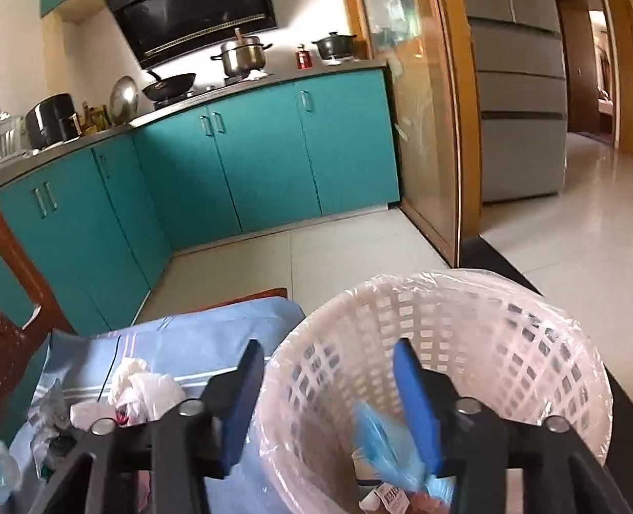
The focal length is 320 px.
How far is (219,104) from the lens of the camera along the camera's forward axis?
127.1 cm

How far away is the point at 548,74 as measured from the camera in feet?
3.580

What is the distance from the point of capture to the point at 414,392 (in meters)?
0.088

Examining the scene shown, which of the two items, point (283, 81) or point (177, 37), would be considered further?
point (177, 37)

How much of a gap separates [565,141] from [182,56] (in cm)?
224.5

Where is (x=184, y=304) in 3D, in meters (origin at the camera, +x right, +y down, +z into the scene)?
(-0.554, 0.192, 1.226)

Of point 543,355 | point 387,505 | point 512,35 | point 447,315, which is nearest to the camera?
point 387,505

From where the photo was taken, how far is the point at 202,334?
0.362 metres

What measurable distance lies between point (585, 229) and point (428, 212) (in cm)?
83.4

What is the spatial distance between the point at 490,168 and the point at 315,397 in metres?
1.488

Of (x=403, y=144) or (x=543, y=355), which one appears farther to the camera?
(x=403, y=144)

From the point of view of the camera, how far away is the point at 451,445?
0.200ft

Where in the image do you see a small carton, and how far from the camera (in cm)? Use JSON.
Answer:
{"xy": [385, 504], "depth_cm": 20.4}

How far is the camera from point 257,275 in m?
1.306

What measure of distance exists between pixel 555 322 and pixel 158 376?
0.364m

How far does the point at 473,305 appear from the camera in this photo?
297 mm

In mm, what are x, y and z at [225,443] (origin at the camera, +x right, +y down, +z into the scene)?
(-24, 47, 68)

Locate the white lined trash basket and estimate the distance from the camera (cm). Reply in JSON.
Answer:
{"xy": [515, 344], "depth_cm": 27.0}

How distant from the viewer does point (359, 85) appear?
1.292 m
